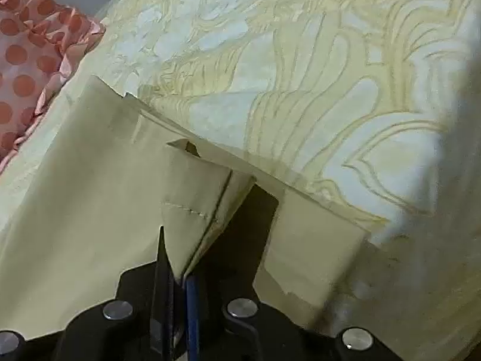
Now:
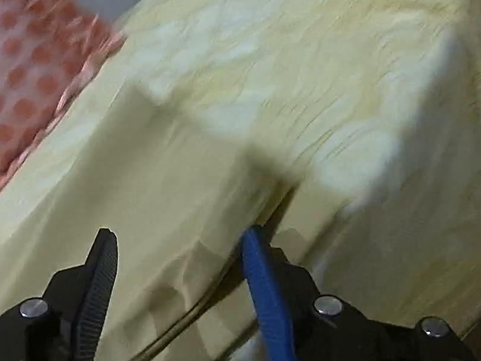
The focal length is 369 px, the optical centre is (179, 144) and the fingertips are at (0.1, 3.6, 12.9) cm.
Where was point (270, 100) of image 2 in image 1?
[267, 90]
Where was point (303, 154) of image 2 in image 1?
[314, 160]
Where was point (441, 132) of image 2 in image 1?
[477, 124]
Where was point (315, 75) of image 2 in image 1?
[322, 57]
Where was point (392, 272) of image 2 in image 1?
[425, 296]
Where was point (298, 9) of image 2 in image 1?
out of view
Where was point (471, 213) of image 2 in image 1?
out of view
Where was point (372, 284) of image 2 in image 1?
[401, 317]
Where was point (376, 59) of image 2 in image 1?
[398, 35]
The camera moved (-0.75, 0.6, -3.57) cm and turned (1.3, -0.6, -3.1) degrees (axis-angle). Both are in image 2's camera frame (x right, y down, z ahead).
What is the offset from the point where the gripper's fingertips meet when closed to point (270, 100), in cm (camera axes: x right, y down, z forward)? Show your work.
Match in image 1: (267, 90)
Lens distortion: small
With the camera's turn undone = (267, 90) rotated by (-1.3, 0.6, 3.1) degrees = (273, 103)
Disparity in x = 273 - 270 = 3 px, too small to triangulate
Depth ~ 18.2 cm
Right of the camera = (x - centre x) * depth / focal length = (270 - 179) * 18.2 / 369 = 4.5 cm
Down from the camera = (y - centre y) * depth / focal length = (100 - 144) * 18.2 / 369 = -2.2 cm
Offset = (right, down, depth) - fingertips = (4.5, -2.2, 18.2) - (0.1, 3.6, 12.9) = (4.4, -5.8, 5.3) cm
Between the fingers? no
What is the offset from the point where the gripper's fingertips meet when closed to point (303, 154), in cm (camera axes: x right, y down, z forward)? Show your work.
Match in image 1: (314, 160)
Lens distortion: small
With the camera's turn undone = (314, 160) rotated by (-1.3, 0.6, 3.1) degrees = (317, 176)
Disparity in y = 176 - 154 = 22 px
Pixels from centre = 176 - 144 = 32 px
Depth = (focal length * move down - pixels from centre * move ahead) / disparity = (369 * 0.6 - 32 * (-3.57)) / 22 = (221.4 - (-114.24)) / 22 = 335.64 / 22 = 15.3 cm
Right of the camera ~ 5.3 cm
Down from the camera ~ 0.5 cm
Offset = (right, down, depth) - fingertips = (5.3, 0.5, 15.3) - (0.1, 3.6, 12.9) = (5.2, -3.1, 2.4) cm
Between the fingers? no
